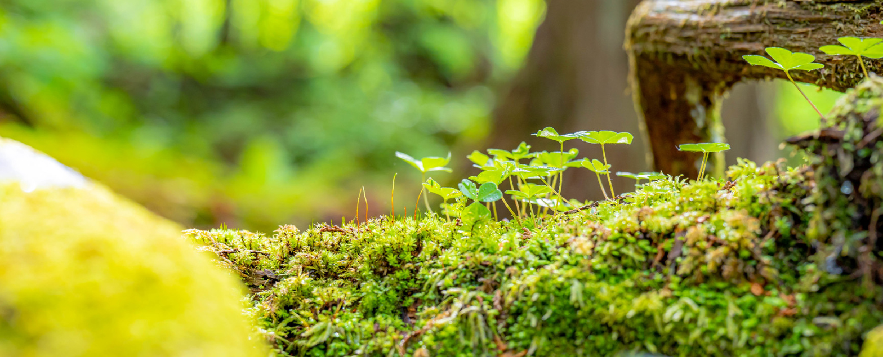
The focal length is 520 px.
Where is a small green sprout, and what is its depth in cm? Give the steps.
Location: (788, 66)
Edges: (745, 55), (824, 116)
Size in the image = √((824 - 745)² + (116 - 55)²) = 100 px
Actual size ≈ 2.9 cm
Distance from the camera = focal length · actual size / size in the image = 520 · 2.9 / 100 = 15.1 cm
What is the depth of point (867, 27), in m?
0.182
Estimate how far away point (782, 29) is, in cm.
20.2
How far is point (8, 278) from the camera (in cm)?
9.8
